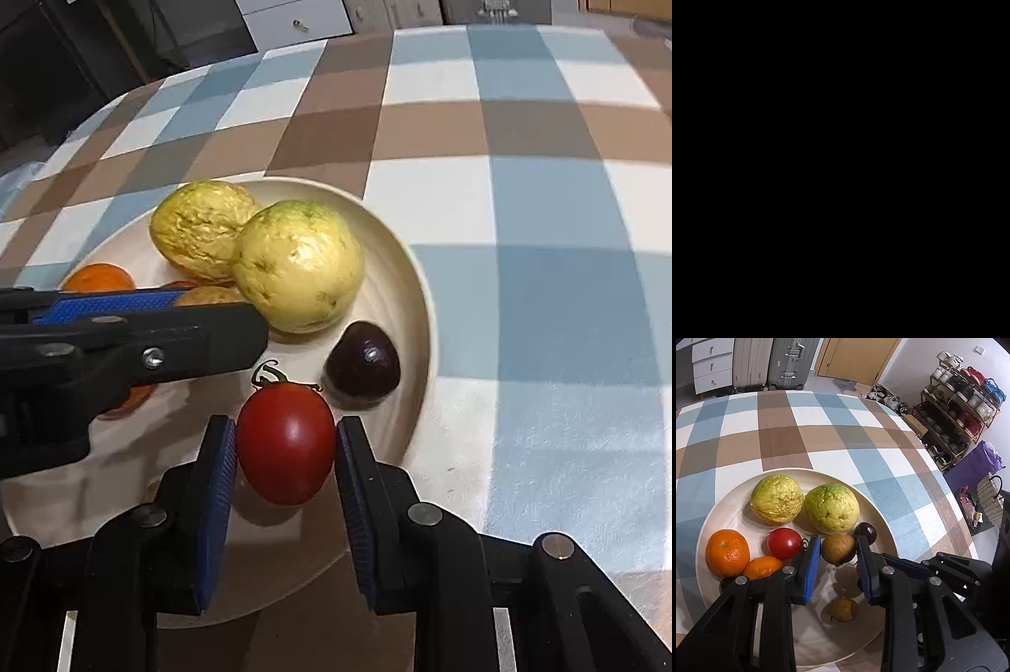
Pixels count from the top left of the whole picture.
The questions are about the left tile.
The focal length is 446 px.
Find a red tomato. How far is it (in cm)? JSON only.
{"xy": [286, 444], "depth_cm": 11.2}
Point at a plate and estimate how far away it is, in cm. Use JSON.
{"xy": [415, 287], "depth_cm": 14.7}
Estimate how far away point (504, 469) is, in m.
0.127
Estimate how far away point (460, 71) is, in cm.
26.4
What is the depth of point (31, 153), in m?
1.942
